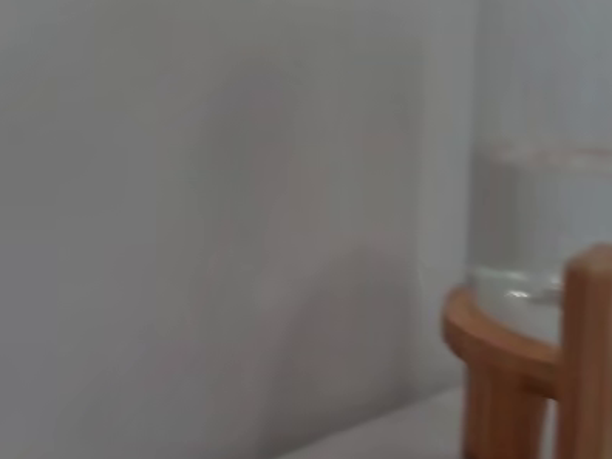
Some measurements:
Estimate the distance between the camera and pixel (54, 384). (in cm) Just the number. 38
What distance is pixel (135, 144) from the camera at? (in cm) Just the number. 39
Checking: how far is pixel (54, 384) from pixel (282, 441)? (in cm) Just the number. 14
How far back from the lens is pixel (20, 257)? (in cm) Just the number. 36
In this picture, how far from the camera is pixel (90, 229)? (in cm) Just the number. 38
